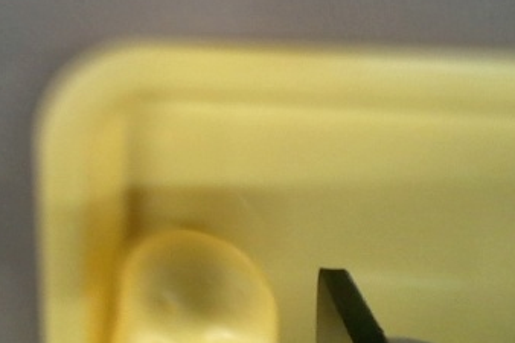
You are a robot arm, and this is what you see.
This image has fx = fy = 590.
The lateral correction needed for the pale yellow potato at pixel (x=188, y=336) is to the right.
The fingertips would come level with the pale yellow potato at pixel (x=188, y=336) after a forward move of 3.3 centimeters.
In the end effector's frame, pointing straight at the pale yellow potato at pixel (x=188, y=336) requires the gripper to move down.
